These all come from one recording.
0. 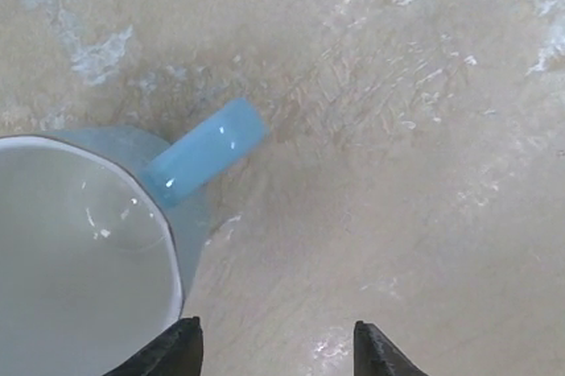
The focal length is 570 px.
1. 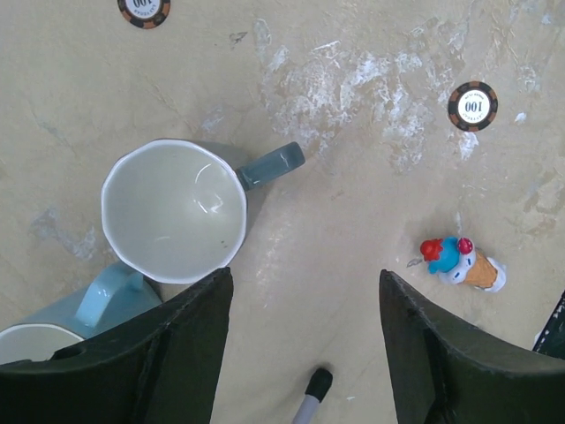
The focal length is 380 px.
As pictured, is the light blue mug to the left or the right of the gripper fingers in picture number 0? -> Left.
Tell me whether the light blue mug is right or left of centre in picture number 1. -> Left.
